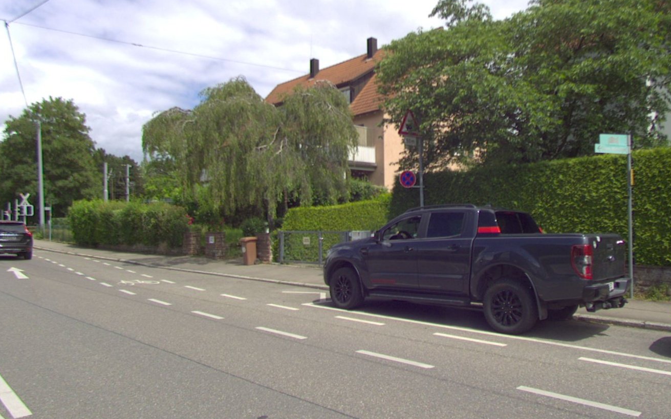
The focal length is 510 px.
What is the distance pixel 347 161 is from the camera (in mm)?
21861

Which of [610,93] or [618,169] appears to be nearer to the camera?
[618,169]

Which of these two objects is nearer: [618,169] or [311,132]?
[618,169]

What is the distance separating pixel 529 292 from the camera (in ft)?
22.0

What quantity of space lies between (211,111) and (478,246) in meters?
12.9

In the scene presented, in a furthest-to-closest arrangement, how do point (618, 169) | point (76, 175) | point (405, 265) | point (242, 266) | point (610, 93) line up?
point (76, 175), point (242, 266), point (610, 93), point (618, 169), point (405, 265)

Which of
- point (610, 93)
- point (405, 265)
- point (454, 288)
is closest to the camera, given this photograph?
point (454, 288)

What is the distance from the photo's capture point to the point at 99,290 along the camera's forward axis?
12061 mm

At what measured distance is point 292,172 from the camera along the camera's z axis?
58.2 feet

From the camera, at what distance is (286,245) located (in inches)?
688

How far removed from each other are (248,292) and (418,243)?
5134 millimetres

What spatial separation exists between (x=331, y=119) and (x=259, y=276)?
241 inches

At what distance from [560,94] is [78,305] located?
11069mm

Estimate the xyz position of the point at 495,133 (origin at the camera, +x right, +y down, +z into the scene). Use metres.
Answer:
(3.34, -1.53, 10.44)

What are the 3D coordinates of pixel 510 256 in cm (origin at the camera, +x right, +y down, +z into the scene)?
(242, 62, 691)

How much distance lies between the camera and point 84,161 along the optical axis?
70175 mm

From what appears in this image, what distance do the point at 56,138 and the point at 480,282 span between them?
72291 millimetres

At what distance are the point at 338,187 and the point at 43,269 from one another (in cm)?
1084

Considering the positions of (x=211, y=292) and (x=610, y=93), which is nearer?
(x=610, y=93)

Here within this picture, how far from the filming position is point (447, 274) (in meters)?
7.69

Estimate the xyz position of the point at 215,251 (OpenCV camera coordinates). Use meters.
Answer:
(-4.60, 1.58, 19.98)

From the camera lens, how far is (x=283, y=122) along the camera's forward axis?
20.1 metres

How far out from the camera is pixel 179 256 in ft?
72.7
